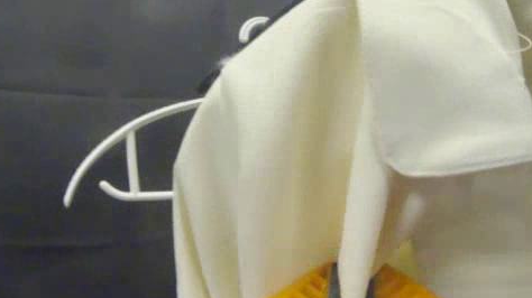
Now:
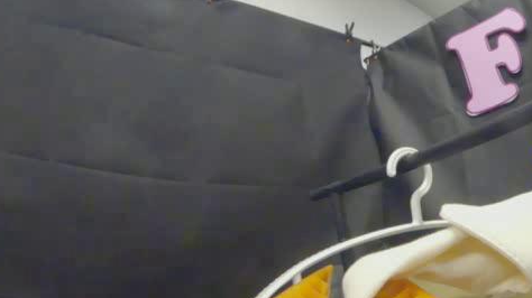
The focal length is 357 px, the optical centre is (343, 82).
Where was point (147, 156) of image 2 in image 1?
[66, 74]
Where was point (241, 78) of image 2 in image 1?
out of view
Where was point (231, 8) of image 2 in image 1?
out of view
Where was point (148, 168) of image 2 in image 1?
[67, 86]
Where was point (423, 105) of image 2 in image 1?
hidden
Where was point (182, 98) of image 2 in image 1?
[100, 18]
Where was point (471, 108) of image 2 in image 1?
hidden
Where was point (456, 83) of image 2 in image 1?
out of view
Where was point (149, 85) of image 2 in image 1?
[70, 8]
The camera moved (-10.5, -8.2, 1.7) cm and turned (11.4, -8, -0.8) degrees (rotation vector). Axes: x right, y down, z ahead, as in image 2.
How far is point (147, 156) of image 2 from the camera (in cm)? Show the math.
Match in image 1: (66, 74)
Lens distortion: too large to triangulate
Estimated depth ≈ 71.6 cm
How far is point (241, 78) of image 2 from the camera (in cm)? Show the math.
Match in image 1: out of view, so can't triangulate
Estimated depth ≈ 104.1 cm
